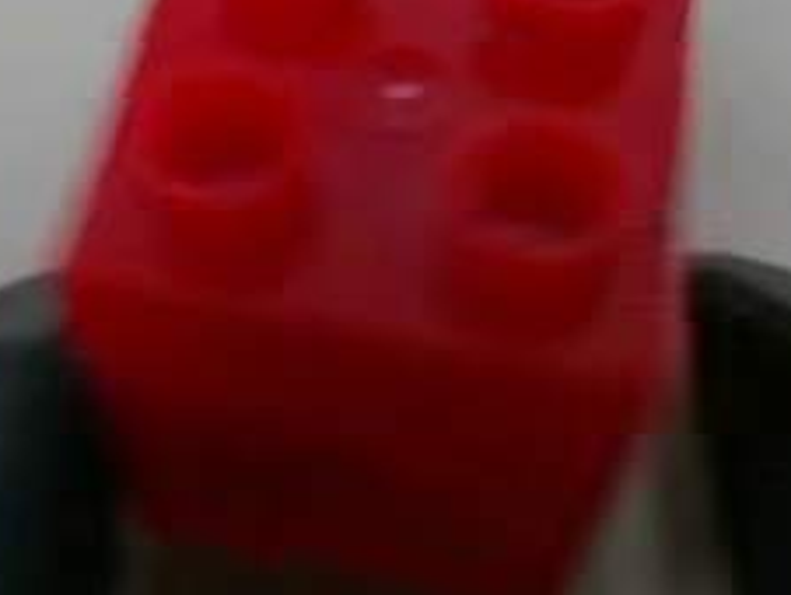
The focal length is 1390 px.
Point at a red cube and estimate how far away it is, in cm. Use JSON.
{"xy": [393, 222], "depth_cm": 7.5}
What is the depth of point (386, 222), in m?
0.075
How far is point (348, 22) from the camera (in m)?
0.083
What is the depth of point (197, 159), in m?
0.077
